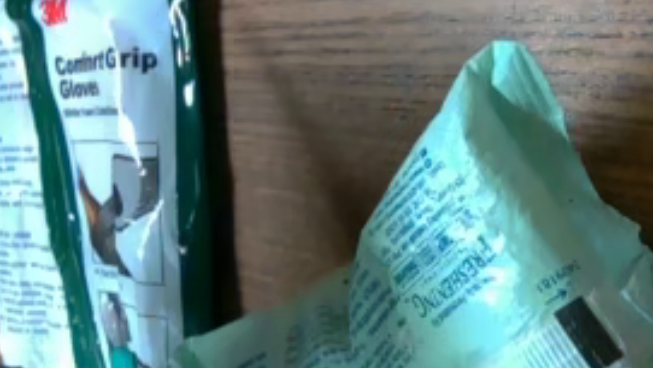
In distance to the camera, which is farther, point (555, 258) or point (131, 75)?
point (131, 75)

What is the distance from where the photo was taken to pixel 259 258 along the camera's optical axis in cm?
21.3

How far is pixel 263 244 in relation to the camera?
211 millimetres

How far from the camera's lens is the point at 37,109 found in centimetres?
26.7

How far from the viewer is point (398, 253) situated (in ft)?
0.419

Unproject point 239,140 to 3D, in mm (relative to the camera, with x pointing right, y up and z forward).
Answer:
(-22, 11, 213)

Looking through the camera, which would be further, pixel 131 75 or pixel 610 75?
pixel 131 75

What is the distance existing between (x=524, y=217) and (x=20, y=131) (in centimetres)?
21.3

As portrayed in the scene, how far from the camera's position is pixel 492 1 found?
0.149 meters

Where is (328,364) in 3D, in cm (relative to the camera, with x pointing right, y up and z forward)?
(0.1, -3.4, 14.8)

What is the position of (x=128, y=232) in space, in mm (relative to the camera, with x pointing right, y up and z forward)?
(-53, -14, 227)

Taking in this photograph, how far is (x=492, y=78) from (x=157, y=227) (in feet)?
0.417

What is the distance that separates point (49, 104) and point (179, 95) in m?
0.064

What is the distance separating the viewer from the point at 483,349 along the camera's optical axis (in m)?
0.115

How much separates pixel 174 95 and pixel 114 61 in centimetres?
2.0

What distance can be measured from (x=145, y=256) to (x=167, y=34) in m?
0.059

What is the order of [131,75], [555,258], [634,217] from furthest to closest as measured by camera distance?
[131,75]
[634,217]
[555,258]

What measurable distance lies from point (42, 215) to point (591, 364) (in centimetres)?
21.8

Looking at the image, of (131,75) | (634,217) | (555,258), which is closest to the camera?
(555,258)

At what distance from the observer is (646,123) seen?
128 mm

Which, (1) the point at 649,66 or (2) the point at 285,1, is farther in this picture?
(2) the point at 285,1

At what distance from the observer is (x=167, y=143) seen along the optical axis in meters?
0.217

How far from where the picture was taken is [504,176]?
112mm
